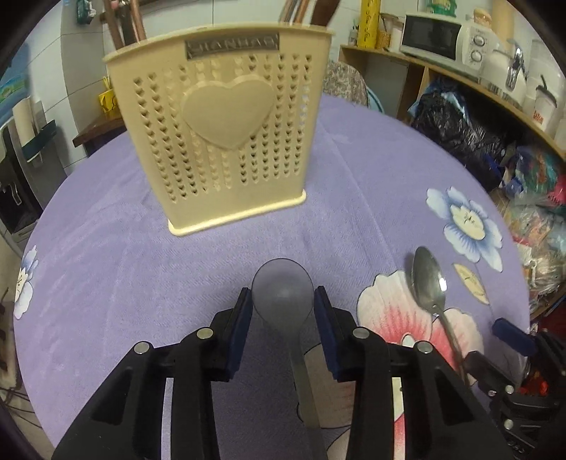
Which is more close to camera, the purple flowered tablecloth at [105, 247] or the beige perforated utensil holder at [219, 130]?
The beige perforated utensil holder.
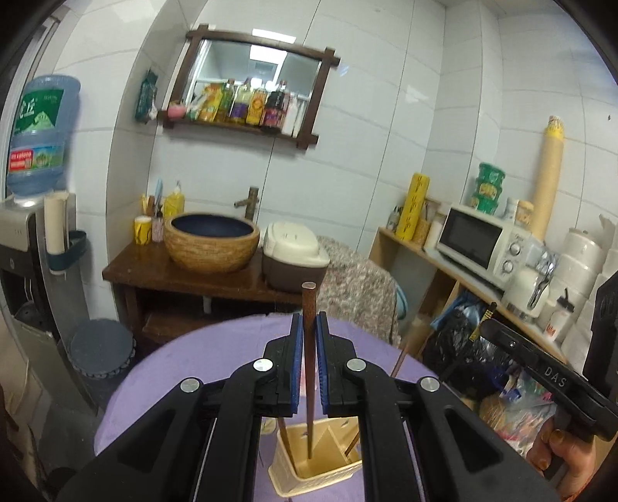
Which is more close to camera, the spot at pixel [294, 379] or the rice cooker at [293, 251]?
The spot at pixel [294, 379].
